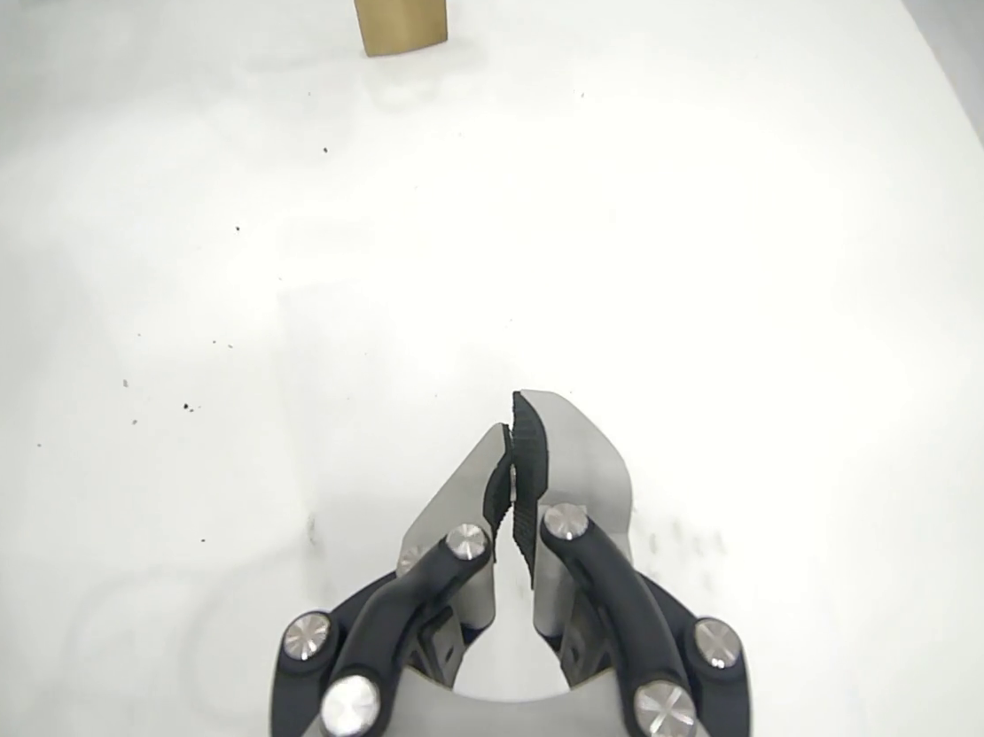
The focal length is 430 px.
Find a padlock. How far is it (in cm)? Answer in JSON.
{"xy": [401, 13], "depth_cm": 19.5}
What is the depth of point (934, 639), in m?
0.17
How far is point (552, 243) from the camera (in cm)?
19.3
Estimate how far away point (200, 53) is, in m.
0.21
